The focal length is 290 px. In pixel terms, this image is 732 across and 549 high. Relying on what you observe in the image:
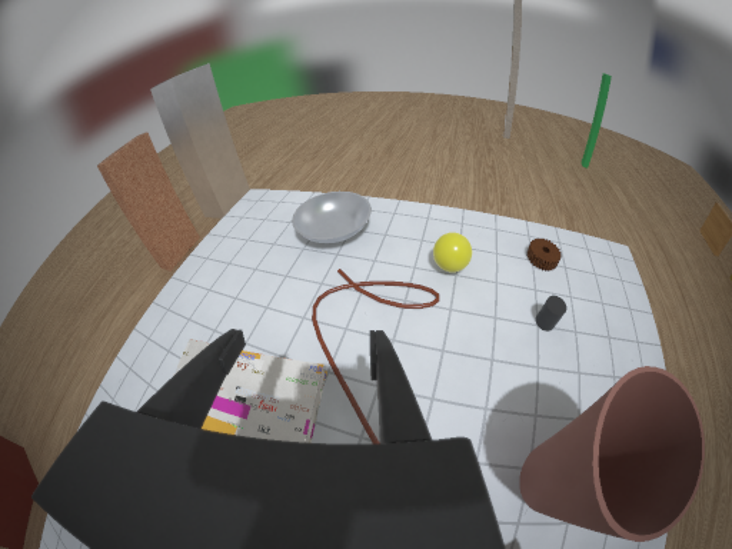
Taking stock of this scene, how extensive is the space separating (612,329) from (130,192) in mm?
1811

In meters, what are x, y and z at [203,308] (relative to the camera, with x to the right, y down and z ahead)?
(-0.181, 0.037, 0.281)

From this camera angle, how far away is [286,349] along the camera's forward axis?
0.793ft

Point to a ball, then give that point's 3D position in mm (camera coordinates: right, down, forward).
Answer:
(452, 252), at (80, -21, 256)

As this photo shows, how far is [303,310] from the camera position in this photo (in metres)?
0.269

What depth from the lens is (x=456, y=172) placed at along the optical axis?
1.913m

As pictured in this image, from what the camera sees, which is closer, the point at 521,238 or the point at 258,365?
the point at 258,365

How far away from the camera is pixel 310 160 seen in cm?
223.6

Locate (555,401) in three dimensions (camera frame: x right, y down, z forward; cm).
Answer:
(15.5, 10.4, 18.2)

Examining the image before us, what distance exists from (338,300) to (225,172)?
1.813 meters

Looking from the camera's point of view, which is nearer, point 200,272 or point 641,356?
point 641,356

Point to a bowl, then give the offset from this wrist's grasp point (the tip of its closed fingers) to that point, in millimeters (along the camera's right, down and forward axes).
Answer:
[332,216], offset (-17, -101, 241)

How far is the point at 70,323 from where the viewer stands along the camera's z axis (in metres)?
1.270

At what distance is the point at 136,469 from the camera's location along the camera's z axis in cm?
3.4

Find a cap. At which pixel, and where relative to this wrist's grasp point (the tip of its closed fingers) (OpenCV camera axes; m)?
[551, 313], offset (0.186, 0.007, 0.092)

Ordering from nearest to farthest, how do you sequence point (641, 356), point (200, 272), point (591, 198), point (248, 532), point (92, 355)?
1. point (248, 532)
2. point (641, 356)
3. point (200, 272)
4. point (92, 355)
5. point (591, 198)

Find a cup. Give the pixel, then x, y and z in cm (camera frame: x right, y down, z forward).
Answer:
(622, 436), at (16.6, 10.5, 10.9)

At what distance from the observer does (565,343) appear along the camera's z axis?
0.213 meters

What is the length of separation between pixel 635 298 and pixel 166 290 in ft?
1.902

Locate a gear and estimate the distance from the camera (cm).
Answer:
(543, 255), 26.9 cm

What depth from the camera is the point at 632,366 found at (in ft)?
0.594

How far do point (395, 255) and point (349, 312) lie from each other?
86 mm
